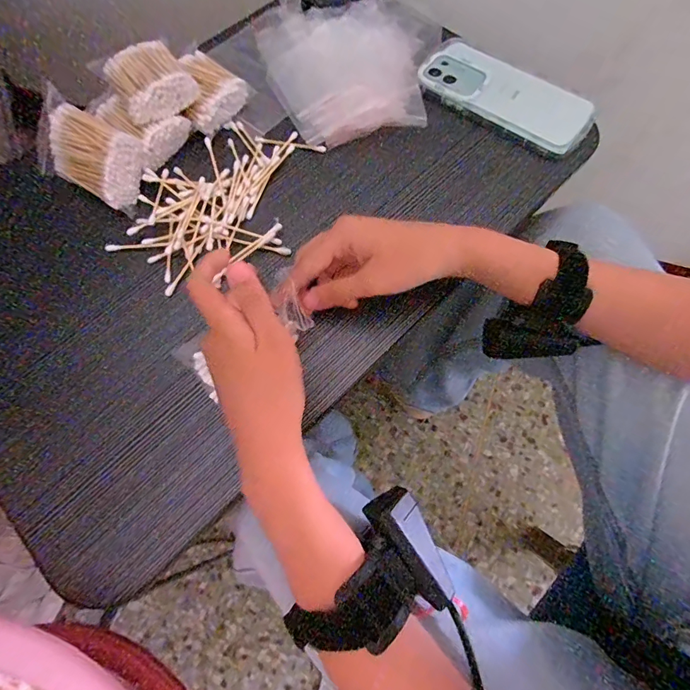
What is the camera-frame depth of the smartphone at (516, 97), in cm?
39.2
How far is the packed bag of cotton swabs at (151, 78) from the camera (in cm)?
36.5
